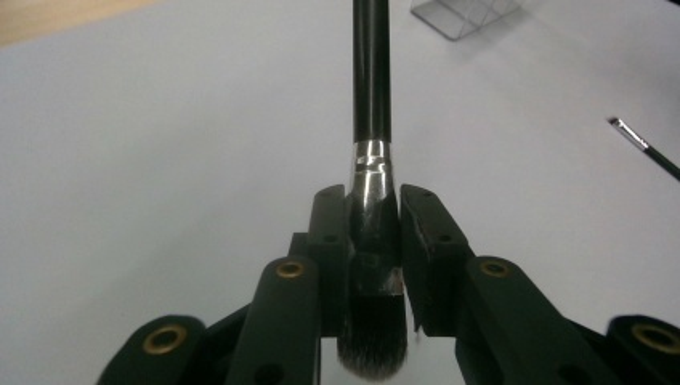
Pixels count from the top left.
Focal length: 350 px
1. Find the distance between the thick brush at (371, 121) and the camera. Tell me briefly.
The thick brush at (371, 121) sits about 0.087 m away.
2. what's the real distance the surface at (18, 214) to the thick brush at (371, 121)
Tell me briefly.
Just about 0.195 m.
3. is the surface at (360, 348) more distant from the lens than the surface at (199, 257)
No
